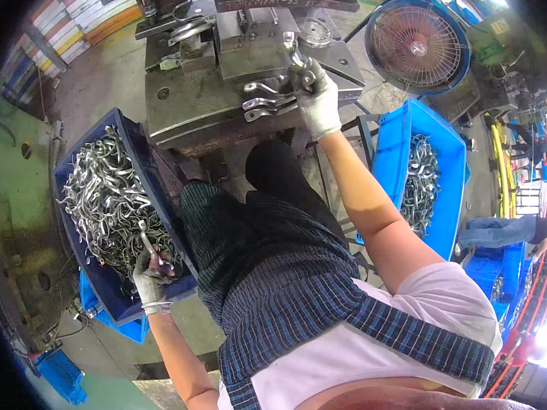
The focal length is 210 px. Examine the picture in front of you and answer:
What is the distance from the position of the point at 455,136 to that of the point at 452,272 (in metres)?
0.629

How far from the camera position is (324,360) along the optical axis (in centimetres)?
16.2

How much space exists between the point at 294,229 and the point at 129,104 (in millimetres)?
1166

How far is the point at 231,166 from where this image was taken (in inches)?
42.22

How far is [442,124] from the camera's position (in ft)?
1.608

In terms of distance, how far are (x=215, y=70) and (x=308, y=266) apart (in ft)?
1.297

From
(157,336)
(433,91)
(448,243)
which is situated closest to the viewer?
(157,336)

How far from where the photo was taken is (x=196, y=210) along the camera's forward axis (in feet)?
1.594

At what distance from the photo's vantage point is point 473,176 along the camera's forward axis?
4.307ft

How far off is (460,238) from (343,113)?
60.09 inches

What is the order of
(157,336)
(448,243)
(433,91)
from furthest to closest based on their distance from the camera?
1. (433,91)
2. (448,243)
3. (157,336)

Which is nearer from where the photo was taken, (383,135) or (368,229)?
(368,229)

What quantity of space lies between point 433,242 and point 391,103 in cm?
104.7

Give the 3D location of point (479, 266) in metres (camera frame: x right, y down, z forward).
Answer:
(1.667, 0.538, 1.042)

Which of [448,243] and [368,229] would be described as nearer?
[368,229]

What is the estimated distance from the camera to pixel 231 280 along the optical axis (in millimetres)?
419

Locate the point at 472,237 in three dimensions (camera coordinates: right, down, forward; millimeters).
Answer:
(1755, 316, 1226)

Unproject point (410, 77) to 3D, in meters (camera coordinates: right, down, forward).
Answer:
(0.558, -0.539, 0.618)

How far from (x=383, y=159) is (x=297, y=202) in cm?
30.6

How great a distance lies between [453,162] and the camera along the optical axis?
1.845ft

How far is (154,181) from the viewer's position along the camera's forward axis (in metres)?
0.535

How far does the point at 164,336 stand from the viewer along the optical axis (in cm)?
28.3
